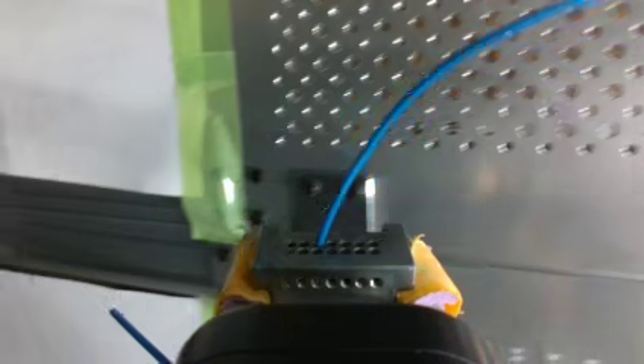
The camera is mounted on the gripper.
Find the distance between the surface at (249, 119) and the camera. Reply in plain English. The image puts the surface at (249, 119) at a depth of 31.4 centimeters.
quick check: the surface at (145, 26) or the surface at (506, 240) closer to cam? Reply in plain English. Of the surface at (145, 26) and the surface at (506, 240), the shallower in depth is the surface at (506, 240).
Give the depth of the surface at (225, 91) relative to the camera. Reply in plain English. The camera sees the surface at (225, 91) at a depth of 31.7 centimeters.
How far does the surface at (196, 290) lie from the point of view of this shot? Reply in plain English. Along the camera's viewing axis, the surface at (196, 290) is 35.9 centimeters out.
